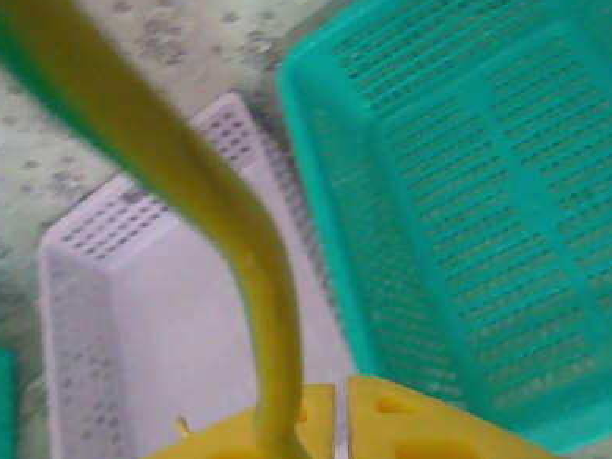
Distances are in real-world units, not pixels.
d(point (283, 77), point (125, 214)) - 23.4 centimetres
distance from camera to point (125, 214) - 62.2 centimetres
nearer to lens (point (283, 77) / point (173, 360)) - Point (283, 77)
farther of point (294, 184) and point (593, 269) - Point (294, 184)
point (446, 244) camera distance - 47.2 centimetres
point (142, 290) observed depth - 63.3 centimetres
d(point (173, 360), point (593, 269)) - 36.7 centimetres
